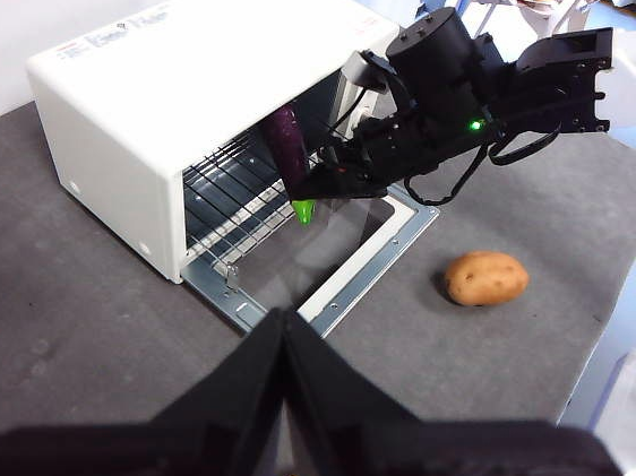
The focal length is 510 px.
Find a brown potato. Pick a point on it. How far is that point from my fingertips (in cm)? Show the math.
Where the fingertips would meet: pixel (286, 344), depth ≈ 12.3 cm
Brown potato: pixel (488, 277), depth ≈ 57.9 cm
Forward = object depth - fingertip depth = 57.9 - 12.3 = 45.6 cm
Right of the fingertips ≈ 23.0 cm
Down from the fingertips ≈ 3.4 cm
Distance = sqrt(forward^2 + right^2 + down^2) = sqrt(45.6^2 + 23.0^2 + 3.4^2) = 51.2 cm
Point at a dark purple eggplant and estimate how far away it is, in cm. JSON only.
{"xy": [285, 145], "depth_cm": 54.9}
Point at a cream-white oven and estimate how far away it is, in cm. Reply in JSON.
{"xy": [178, 97], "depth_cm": 47.4}
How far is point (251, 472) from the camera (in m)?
0.083
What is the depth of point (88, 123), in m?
0.462
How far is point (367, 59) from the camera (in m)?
0.467
